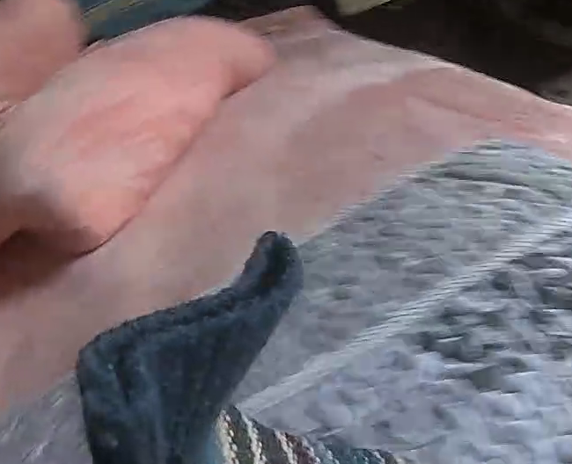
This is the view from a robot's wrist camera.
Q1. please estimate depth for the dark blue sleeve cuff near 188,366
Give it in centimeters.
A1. 13.1 centimeters

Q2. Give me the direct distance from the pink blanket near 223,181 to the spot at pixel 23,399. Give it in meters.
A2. 0.358 meters

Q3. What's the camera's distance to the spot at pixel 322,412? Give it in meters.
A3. 0.362 meters

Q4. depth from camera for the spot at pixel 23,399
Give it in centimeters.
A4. 49.5 centimeters

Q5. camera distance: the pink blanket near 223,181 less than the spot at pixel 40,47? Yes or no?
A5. yes

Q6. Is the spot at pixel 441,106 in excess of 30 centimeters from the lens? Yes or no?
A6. yes

